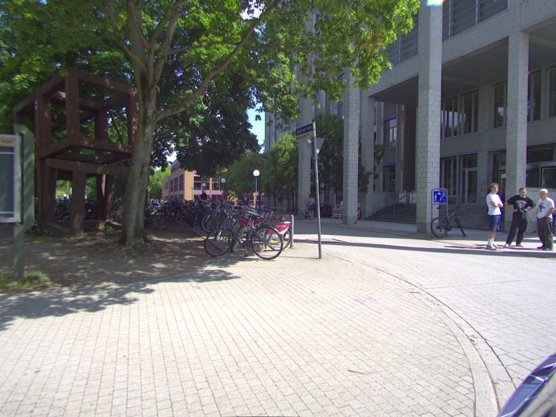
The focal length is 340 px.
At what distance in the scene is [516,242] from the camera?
11.6m

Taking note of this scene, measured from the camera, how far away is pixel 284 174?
31851 millimetres

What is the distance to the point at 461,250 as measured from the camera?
10.1 metres

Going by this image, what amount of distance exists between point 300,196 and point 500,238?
13.5m

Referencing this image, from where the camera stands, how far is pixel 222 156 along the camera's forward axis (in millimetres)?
17686

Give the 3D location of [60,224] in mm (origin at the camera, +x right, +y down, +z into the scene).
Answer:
(-7024, 491, 10843)

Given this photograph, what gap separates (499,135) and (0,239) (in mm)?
26153

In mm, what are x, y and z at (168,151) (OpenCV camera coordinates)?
(-7170, -3598, 22207)

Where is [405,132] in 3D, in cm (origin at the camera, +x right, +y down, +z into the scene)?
(1122, -648, 3098)

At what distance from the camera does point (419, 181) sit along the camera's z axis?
47.4 feet

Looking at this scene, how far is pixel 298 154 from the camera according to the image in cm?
2424

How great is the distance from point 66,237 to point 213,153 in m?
8.49

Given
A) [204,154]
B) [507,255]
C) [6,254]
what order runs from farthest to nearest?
[204,154]
[507,255]
[6,254]

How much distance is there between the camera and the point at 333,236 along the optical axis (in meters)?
12.2

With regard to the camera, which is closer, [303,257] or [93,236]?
[303,257]

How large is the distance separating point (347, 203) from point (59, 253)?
1478cm

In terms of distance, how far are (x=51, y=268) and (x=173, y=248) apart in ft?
8.54

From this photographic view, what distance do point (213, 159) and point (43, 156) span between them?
7066 millimetres

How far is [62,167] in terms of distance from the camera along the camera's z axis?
970 centimetres

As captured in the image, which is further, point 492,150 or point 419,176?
point 492,150

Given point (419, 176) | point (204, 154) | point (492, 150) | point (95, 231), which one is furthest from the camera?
point (492, 150)

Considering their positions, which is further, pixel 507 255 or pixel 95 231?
pixel 95 231

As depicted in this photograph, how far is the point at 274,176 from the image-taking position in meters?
32.1
